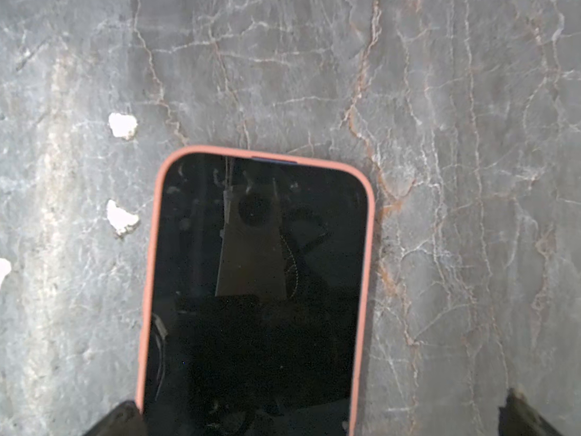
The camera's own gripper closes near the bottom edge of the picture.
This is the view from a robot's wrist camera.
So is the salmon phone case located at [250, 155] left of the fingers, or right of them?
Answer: left
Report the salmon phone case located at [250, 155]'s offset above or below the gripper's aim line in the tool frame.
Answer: 2.0 inches up
